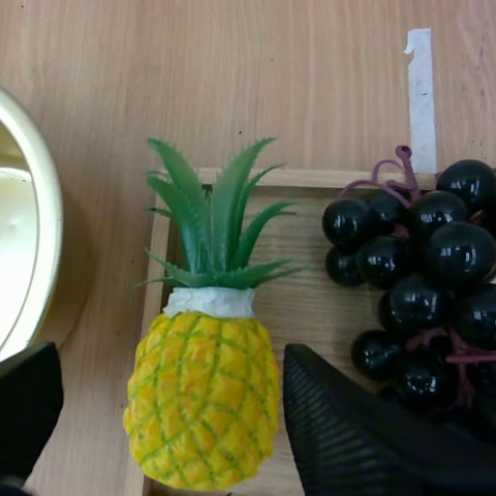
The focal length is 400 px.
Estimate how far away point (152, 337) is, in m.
0.147
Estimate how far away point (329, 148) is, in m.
0.210
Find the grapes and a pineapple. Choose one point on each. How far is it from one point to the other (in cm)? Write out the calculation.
Grapes: at (441, 268), depth ≈ 12.9 cm
Pineapple: at (205, 398), depth ≈ 13.2 cm
Difference across the image ≈ 8.8 cm
Depth difference = 13.2 − 12.9 = 0.3 cm
Straight-line distance = √(difference across the image² + depth difference²) = √(8.8² + 0.3²) = 8.8 cm
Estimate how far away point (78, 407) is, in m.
0.205
